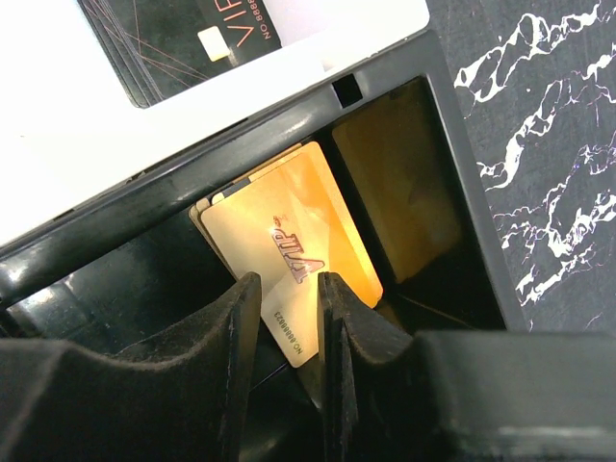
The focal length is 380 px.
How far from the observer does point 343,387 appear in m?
0.074

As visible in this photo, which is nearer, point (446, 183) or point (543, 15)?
point (446, 183)

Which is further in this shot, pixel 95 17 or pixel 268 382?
pixel 268 382

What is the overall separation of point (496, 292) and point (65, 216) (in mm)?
130

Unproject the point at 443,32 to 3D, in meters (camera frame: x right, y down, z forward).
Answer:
(0.073, -0.109, 0.203)

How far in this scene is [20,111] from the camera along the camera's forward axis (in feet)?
0.417

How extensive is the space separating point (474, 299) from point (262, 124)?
0.105 meters

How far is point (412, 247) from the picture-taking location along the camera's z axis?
0.162 metres

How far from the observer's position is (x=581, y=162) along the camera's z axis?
0.891 ft

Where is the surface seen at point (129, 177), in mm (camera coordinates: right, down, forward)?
(-37, -12, 78)

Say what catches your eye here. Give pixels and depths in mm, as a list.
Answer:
- gold credit card [290, 250]: 169 mm
- white tray [96, 143]: 74 mm
- black tray [192, 182]: 82 mm

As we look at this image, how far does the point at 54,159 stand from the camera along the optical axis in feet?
0.431

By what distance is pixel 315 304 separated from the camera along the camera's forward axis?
178 mm

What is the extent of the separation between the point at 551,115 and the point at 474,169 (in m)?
0.182

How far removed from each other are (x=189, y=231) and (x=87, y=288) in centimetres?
4.3

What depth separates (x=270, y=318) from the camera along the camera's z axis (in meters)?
0.169

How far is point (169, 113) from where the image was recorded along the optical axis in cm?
7.8

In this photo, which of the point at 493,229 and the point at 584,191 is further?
the point at 584,191
